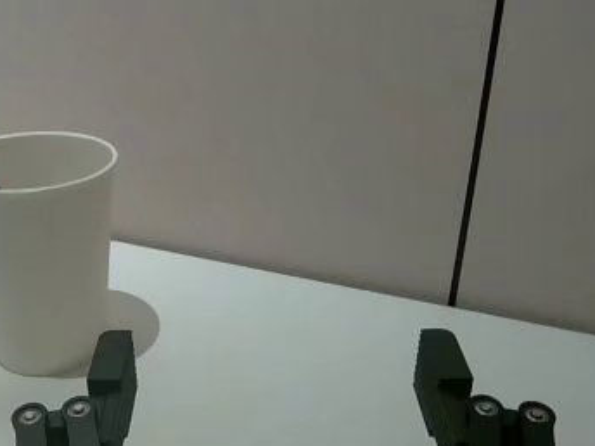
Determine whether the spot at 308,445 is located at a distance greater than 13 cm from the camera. yes
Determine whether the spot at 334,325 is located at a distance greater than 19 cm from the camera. yes
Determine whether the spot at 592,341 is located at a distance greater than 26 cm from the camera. yes
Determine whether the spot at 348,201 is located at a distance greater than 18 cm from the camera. yes
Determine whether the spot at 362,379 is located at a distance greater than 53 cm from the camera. no
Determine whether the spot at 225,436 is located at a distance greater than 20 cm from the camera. yes
